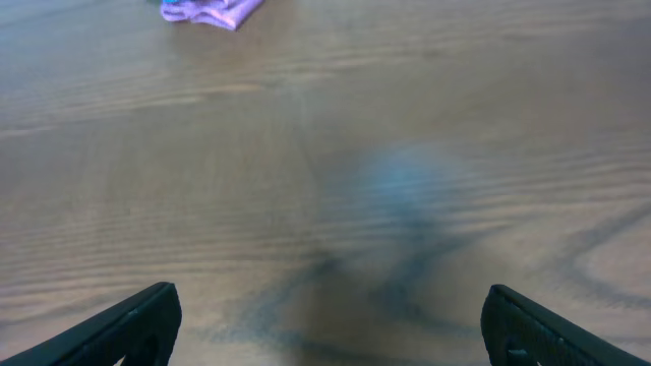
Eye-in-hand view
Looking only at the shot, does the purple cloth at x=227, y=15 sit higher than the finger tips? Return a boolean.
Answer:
True
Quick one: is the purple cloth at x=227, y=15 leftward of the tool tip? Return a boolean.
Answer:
True
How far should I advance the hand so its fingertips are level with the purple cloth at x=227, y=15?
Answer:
352 mm
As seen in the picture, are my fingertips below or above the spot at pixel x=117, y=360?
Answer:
Above
